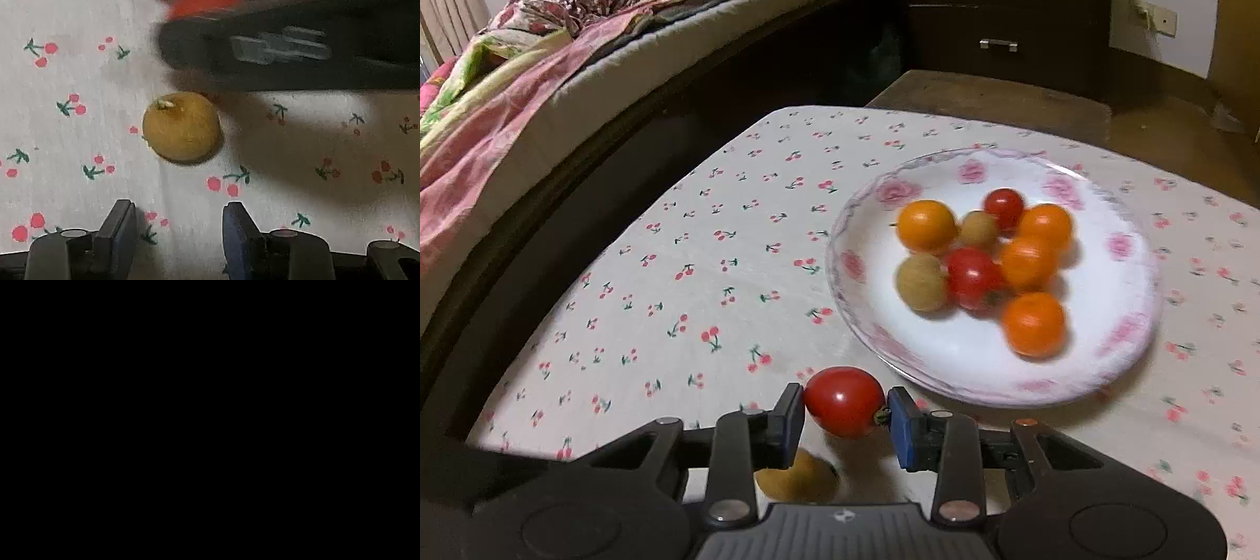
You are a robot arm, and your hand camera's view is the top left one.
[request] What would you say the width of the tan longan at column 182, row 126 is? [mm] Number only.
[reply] 32
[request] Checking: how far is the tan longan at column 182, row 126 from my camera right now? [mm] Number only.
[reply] 182
